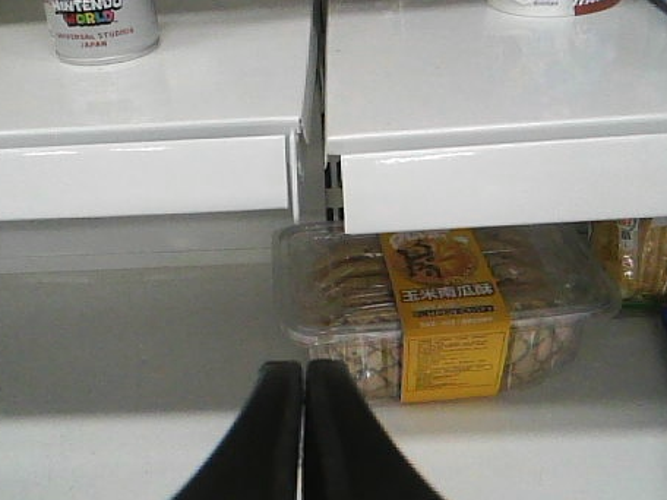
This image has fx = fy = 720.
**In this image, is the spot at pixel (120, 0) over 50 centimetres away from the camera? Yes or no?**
No.

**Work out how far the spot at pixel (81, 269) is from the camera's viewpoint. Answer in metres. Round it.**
0.74 metres.

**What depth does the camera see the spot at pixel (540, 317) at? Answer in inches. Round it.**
20 inches.

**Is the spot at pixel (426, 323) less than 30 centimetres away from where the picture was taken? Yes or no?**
No.

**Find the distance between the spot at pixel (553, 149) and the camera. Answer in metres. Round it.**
0.25 metres.

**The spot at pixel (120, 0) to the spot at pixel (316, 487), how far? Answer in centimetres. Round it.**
30 centimetres.

